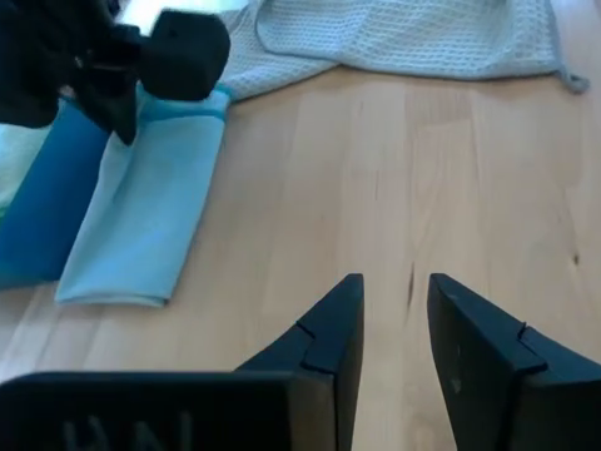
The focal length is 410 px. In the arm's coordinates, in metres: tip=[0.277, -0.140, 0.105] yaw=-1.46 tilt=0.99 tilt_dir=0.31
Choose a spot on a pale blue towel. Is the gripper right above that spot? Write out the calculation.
Pale blue towel: at (142, 214)
Where the gripper would land: (447, 393)
Gap right in the image ≈ -0.214 m
Gap up in the image ≈ 0.140 m
Image right, in the arm's axes = (cos(yaw), sin(yaw)) = (cos(-1.46), sin(-1.46)) = (0.111, -0.994)
Image up, in the arm's axes = (-sin(yaw), cos(yaw)) = (0.994, 0.111)
Move = gap right · image right + gap up · image up = -0.214 · (0.111, -0.994) + 0.140 · (0.994, 0.111) = (0.115, 0.228) m
Target = tip + move = (0.277, -0.140) + (0.115, 0.228) = (0.392, 0.088) m
Length of the move = √(0.115² + 0.228²) = 0.255 m
Lined up (within 0.02 m)? 0.255 ≥ 0.02, so no
